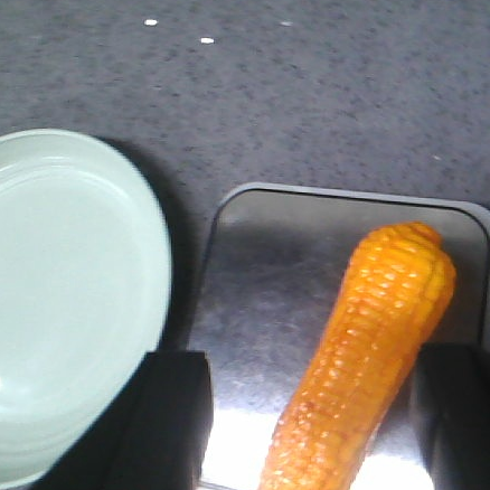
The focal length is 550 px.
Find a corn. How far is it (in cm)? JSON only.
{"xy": [360, 358], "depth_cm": 21.2}
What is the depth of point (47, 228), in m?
0.34
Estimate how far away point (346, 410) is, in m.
0.21
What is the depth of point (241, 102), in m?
0.34
